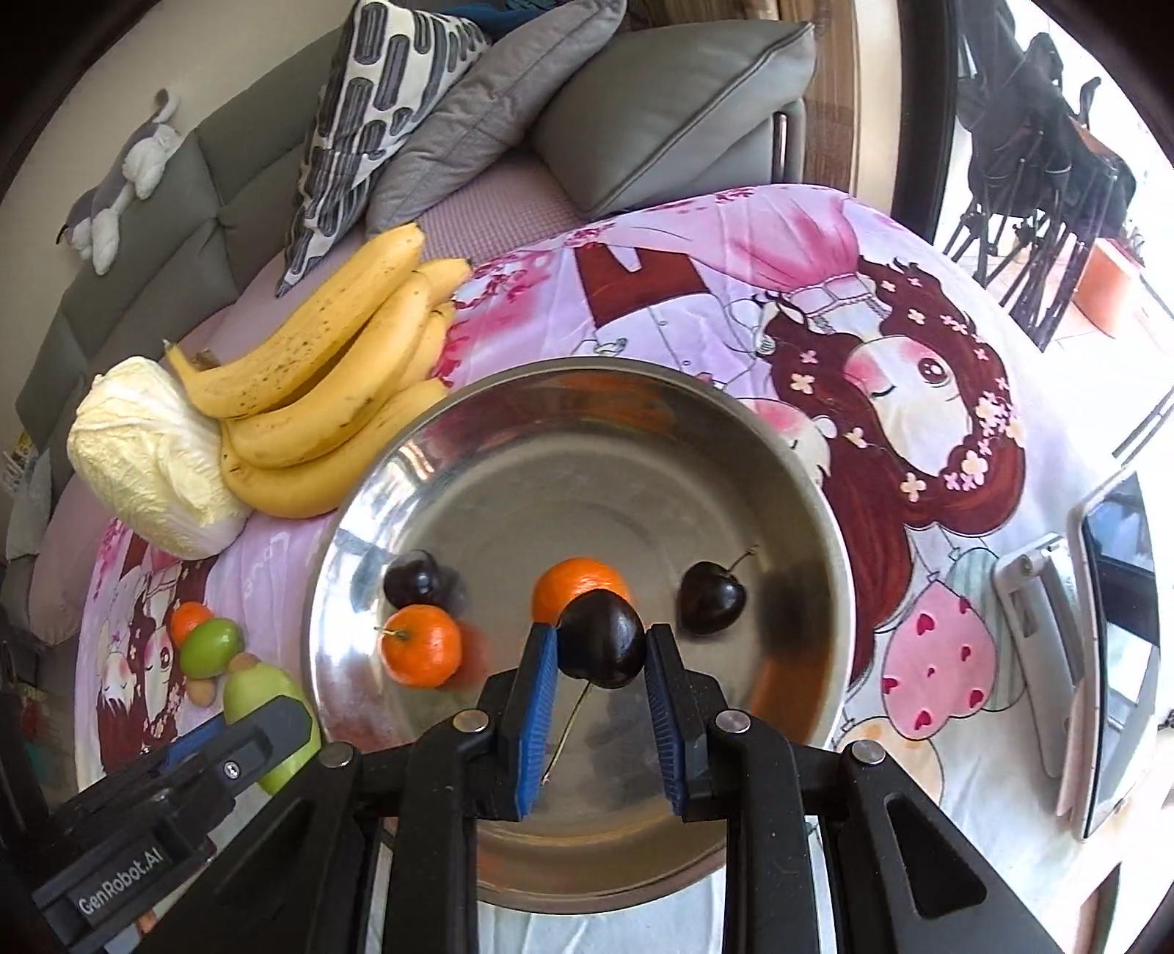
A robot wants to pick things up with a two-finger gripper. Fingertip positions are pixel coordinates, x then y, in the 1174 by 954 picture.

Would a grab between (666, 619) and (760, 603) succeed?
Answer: Yes

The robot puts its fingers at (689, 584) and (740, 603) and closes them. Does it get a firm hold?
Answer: No

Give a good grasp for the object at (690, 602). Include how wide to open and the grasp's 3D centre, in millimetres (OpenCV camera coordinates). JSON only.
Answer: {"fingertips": [[653, 605], [770, 597]], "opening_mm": 47, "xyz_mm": [46, 33, 172]}

